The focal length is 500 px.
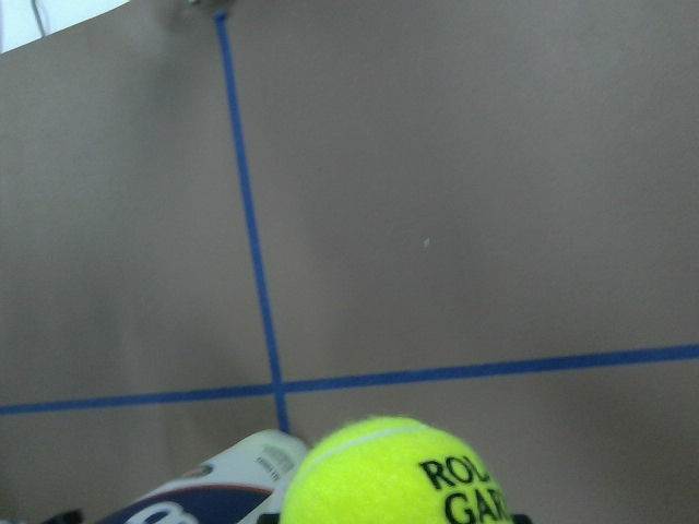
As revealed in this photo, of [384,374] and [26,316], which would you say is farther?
[26,316]

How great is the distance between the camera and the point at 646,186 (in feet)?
1.175

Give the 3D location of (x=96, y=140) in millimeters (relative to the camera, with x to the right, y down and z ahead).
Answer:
(-266, -126, 530)

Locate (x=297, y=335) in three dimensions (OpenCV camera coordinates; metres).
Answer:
(-0.047, 0.069, 0.458)

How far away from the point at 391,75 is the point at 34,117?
40.9 cm

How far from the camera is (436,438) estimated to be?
0.416 feet

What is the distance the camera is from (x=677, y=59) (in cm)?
35.1

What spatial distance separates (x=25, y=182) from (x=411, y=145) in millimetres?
441

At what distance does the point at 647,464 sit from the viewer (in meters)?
0.360

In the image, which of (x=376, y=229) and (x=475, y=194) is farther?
(x=376, y=229)

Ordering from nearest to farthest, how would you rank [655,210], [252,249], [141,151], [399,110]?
[655,210] < [399,110] < [252,249] < [141,151]

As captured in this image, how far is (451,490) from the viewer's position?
0.112m

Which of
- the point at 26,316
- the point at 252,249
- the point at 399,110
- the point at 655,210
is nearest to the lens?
the point at 655,210

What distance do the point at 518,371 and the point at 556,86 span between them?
0.219 metres

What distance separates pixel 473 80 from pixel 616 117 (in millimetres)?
109

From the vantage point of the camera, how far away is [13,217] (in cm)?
57.3

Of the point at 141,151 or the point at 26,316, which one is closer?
the point at 141,151

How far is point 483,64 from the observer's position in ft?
1.308

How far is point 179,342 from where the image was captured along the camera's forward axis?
0.504m

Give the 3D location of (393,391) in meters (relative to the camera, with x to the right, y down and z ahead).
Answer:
(0.037, 0.111, 0.425)

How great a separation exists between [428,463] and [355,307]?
32.1 cm

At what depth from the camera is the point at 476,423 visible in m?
0.401

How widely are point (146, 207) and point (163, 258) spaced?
55 mm
